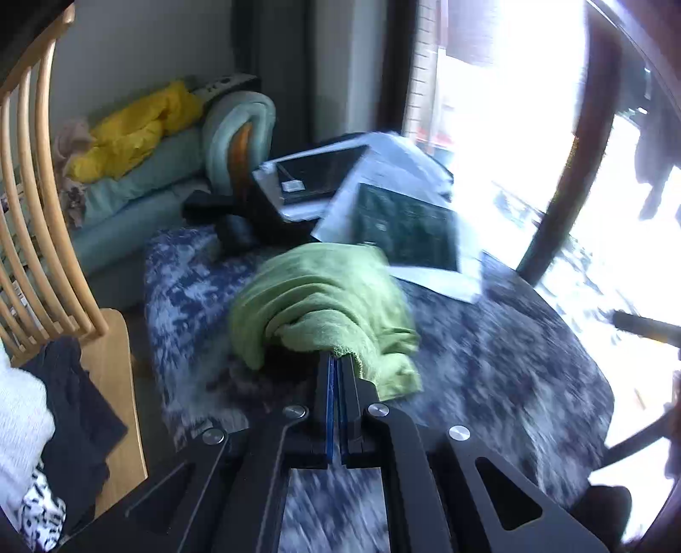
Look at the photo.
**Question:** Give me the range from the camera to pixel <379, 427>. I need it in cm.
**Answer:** Around 7.0 centimeters.

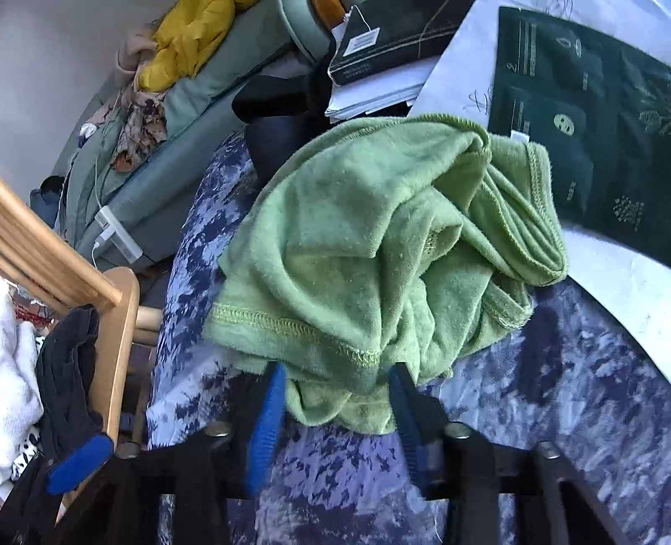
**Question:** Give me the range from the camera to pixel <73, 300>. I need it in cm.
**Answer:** Around 32.7 centimeters.

